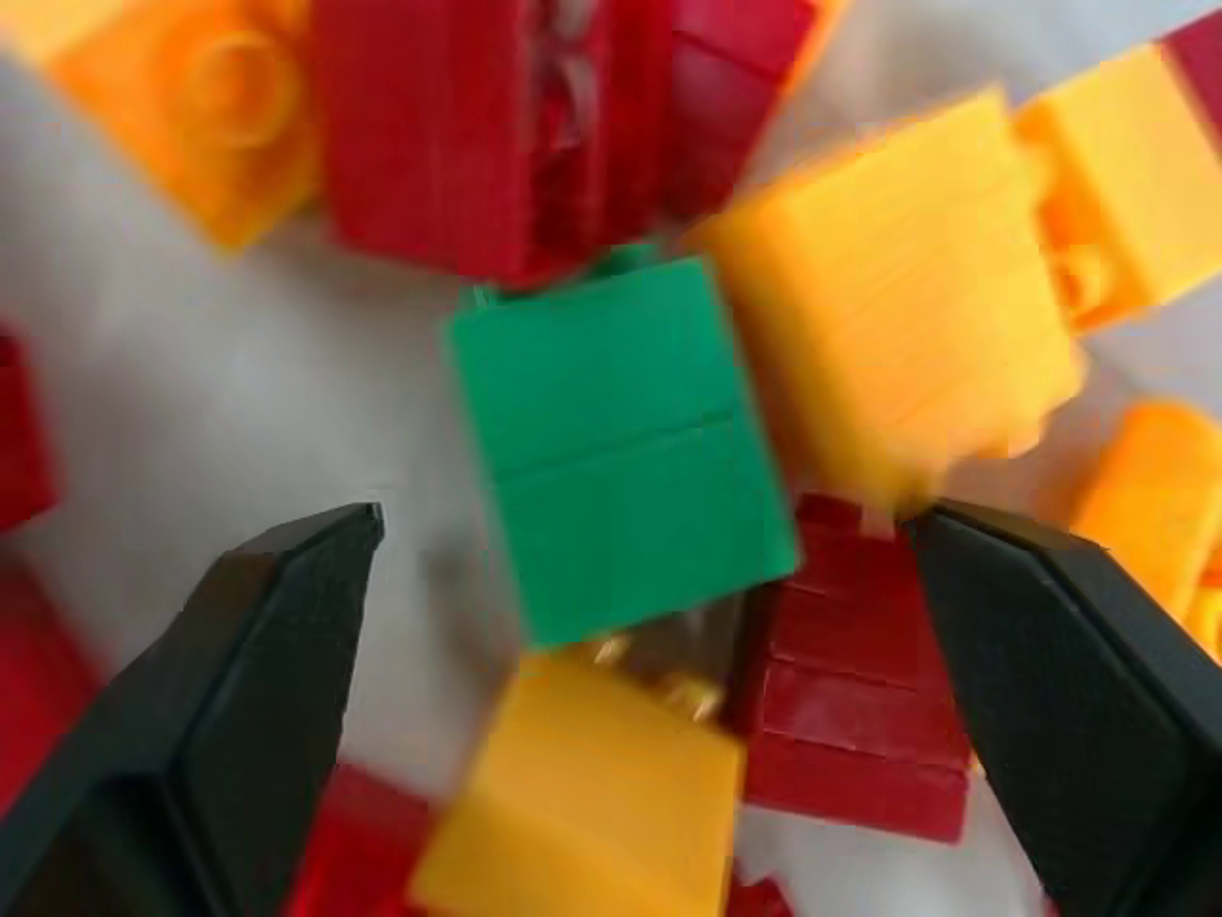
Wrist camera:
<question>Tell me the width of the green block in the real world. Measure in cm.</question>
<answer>The green block measures 3.3 cm across.</answer>
